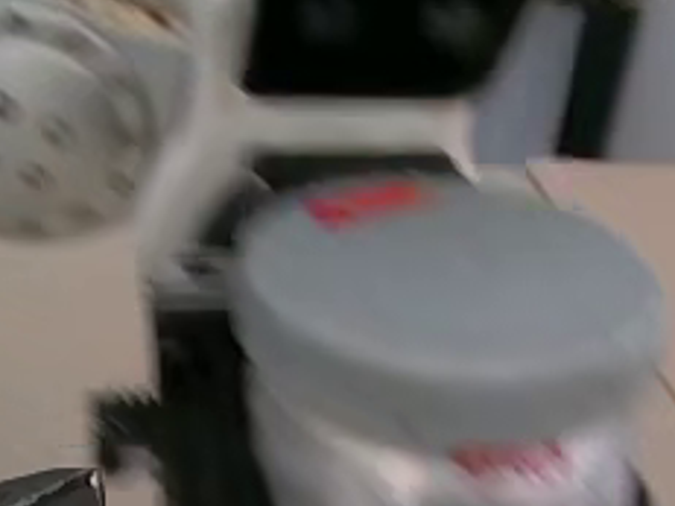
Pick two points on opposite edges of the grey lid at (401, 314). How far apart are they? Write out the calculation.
Physical size ≈ 4.6 cm
Endpoints: (235, 314), (661, 314)
Size in pixels = 661 - 235 = 426 px
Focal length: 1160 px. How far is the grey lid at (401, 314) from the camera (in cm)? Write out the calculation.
Depth = focal length * physical size / size in pixels = 1160 * 4.6 / 426 = 12.5 cm
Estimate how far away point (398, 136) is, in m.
0.177
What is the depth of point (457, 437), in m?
0.114
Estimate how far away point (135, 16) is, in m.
0.228
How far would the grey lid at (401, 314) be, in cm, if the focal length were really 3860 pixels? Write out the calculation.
Depth = focal length * physical size / size in pixels = 3860 * 4.6 / 426 = 41.7 cm
